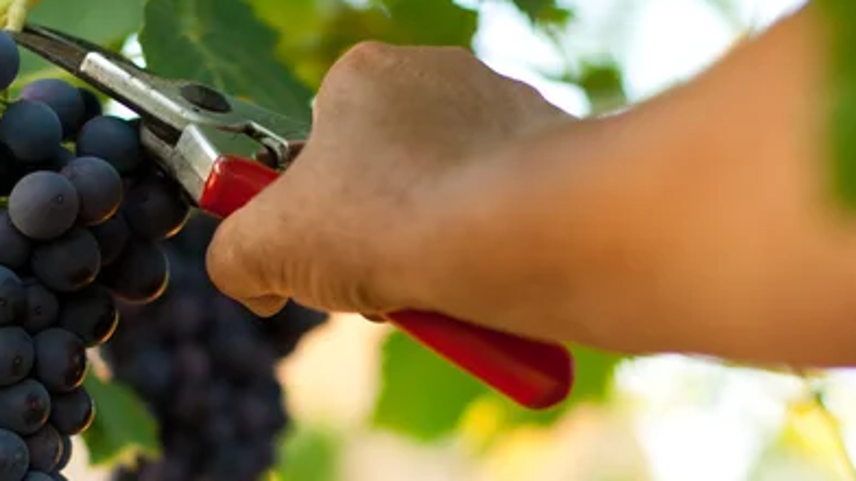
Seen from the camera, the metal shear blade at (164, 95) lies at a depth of 70cm.
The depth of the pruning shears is 68cm.
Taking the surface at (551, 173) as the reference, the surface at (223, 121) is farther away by 16cm.
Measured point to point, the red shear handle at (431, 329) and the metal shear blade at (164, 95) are 12cm apart.
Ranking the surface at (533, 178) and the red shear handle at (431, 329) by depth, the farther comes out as the red shear handle at (431, 329).
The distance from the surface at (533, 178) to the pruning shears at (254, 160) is 15cm.
